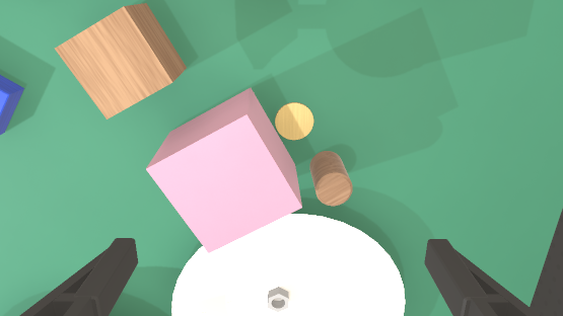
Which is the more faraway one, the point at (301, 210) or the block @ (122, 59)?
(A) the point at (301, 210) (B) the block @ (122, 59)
A
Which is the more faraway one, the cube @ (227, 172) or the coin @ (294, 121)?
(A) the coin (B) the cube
A
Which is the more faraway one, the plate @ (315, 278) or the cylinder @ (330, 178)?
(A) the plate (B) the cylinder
A
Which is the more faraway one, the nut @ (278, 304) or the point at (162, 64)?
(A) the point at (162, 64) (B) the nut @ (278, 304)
B
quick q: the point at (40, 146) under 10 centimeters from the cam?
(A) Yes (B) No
B
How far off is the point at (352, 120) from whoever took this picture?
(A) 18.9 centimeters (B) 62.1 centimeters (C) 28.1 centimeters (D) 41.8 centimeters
C
